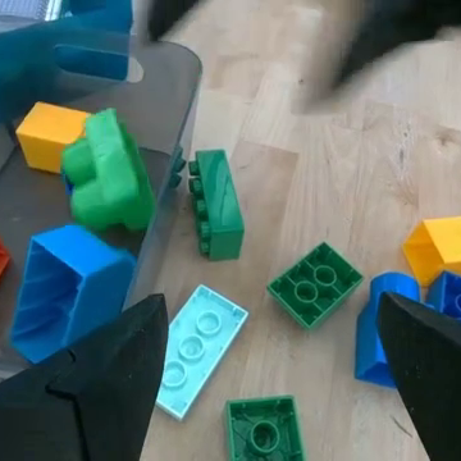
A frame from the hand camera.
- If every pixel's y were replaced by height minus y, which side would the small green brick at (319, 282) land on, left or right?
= right
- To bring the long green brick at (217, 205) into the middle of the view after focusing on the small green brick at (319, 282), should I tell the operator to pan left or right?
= left
